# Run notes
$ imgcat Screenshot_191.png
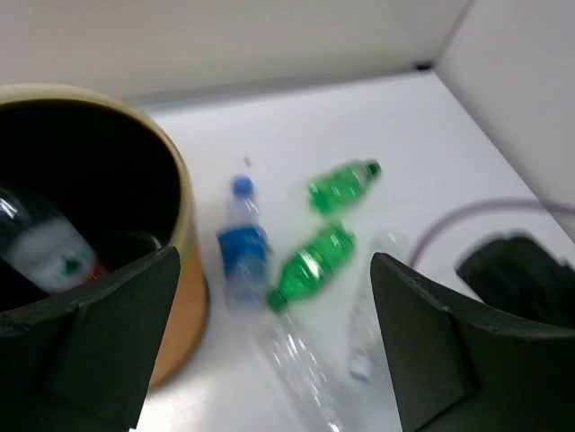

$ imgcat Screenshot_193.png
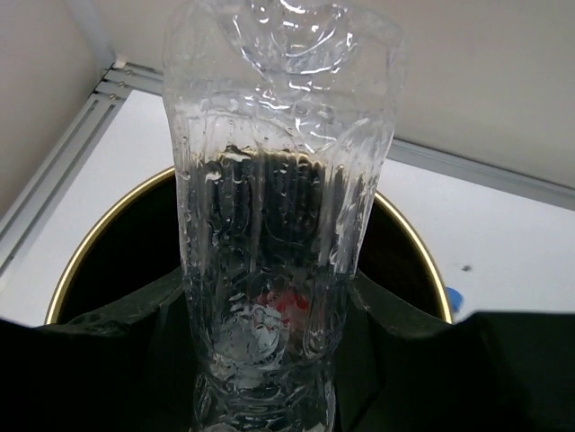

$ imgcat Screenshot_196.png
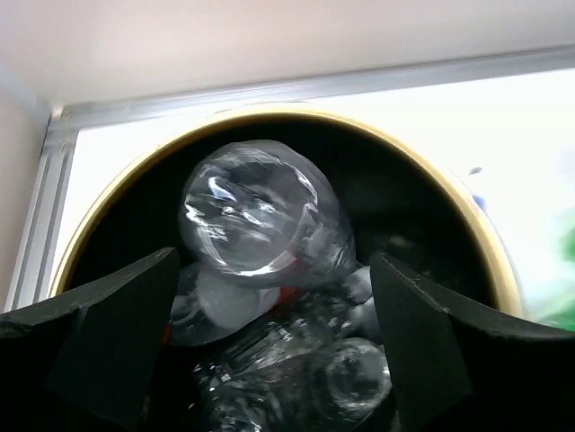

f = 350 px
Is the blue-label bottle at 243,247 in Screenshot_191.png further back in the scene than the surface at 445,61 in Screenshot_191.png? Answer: No.
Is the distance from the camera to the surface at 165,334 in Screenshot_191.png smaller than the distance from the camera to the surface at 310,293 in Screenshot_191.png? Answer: Yes.
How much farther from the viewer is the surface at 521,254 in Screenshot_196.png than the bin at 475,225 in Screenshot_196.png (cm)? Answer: 24.4
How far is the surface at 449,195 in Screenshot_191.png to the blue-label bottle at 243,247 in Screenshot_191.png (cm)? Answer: 42.0
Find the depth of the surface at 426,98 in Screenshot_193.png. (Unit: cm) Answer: 50.4
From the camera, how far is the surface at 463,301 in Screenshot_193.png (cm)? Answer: 46.6
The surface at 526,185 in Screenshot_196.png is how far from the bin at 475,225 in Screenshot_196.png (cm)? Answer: 35.2
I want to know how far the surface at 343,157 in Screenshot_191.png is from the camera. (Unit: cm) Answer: 66.5
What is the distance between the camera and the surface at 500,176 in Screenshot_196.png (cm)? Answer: 45.5
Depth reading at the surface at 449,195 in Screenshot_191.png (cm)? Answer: 66.0
